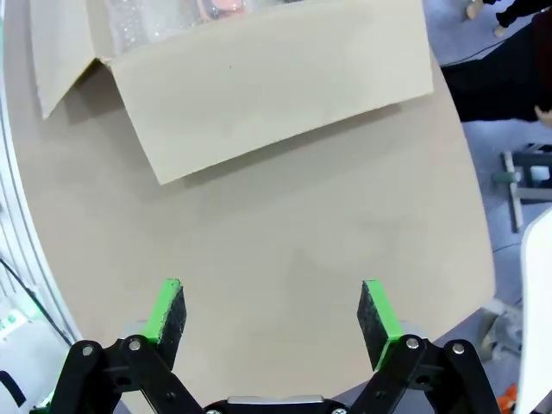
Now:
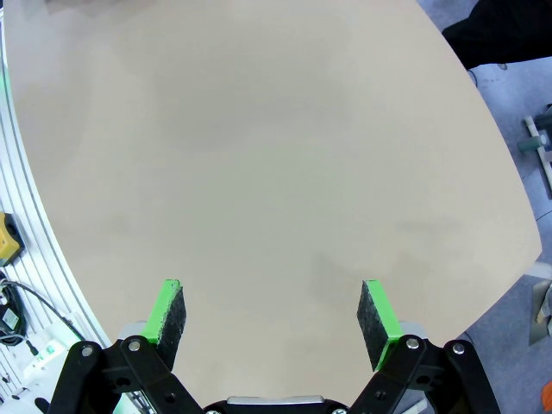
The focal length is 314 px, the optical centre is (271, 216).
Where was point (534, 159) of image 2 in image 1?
[505, 193]
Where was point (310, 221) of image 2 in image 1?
[282, 239]
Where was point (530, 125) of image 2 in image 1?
[507, 160]
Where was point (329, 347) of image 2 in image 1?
[281, 356]
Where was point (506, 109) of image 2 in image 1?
[488, 139]
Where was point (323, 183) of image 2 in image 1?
[301, 205]
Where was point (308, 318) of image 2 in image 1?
[265, 328]
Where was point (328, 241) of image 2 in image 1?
[295, 261]
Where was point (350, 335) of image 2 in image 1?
[301, 349]
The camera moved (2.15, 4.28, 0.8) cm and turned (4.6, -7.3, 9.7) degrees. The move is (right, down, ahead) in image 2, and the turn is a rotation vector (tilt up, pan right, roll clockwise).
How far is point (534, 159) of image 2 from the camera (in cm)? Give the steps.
Same point in image 1: (505, 193)
Lens distortion: too large to triangulate
Estimated depth ≈ 105.0 cm
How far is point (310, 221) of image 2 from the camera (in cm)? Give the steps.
Same point in image 1: (282, 239)
Lens distortion: small
Without the rotation = (282, 239) rotated by (-4.6, 7.3, -9.7) degrees = (329, 259)
Parallax in y = 259 − 221 = 38 px
Pixels from centre = 259 − 216 = 43 px
Depth = (focal length × move down − pixels from centre × move ahead) / parallax = (314 × 4.28 − 43 × 0.8) / 38 = (1343.92 − 34.4) / 38 = 1309.52 / 38 = 34.5 cm
